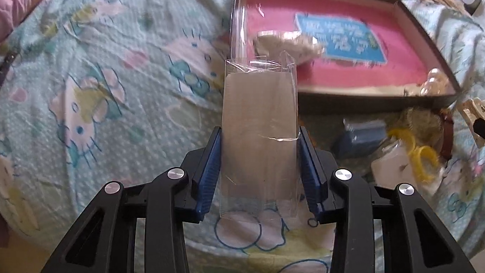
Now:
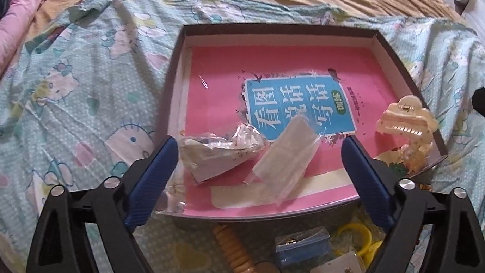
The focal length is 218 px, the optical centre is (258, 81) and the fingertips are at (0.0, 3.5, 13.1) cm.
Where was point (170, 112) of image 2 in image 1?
[236, 25]
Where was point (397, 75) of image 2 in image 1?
[415, 34]
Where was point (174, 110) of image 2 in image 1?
[238, 25]
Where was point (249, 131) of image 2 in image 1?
[310, 37]
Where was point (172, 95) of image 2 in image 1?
[237, 14]
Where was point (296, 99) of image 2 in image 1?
[339, 32]
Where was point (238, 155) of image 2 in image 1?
[303, 52]
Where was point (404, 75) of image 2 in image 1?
[422, 33]
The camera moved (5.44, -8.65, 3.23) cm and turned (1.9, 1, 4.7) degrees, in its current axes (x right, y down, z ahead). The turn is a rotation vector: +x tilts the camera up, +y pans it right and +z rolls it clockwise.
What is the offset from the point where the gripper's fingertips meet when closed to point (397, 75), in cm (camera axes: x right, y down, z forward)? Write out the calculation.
In image 1: (415, 34)
Lens distortion: too large to triangulate
Depth ≈ 27.1 cm
Right of the camera ≈ 20.3 cm
Down from the camera ≈ -0.9 cm
From the fingertips = (right, down, depth) - fingertips = (20.3, -0.9, 27.1) - (0.0, 3.5, 13.1) = (20.3, -4.4, 14.0) cm
If I closed now, would that point be between the fingertips? no
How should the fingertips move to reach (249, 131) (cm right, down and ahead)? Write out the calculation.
In image 1: (310, 37)
Lens distortion: small
Corrected for the turn = (310, 37) rotated by (-1.9, -1, -4.7) degrees = (302, 41)
Parallax in y = 41 - 131 = -90 px
Pixels from centre = 41 - 81 = -40 px
Depth = (focal length * move down - pixels from centre * move ahead) / parallax = (218 * (-8.65) - (-40) * 3.23) / (-90) = (-1885.7 - (-129.2)) / (-90) = -1756.5 / (-90) = 19.5 cm
Right of the camera = (x - centre x) * depth / focal length = (249 - 258) * 19.5 / 218 = -0.8 cm
Down from the camera = (y - centre y) * depth / focal length = (131 - 81) * 19.5 / 218 = 4.5 cm
From the fingertips = (right, down, depth) - fingertips = (-0.8, 4.5, 19.5) - (0.0, 3.5, 13.1) = (-0.8, 1.0, 6.4) cm
If I closed now, would that point be between the fingertips? no
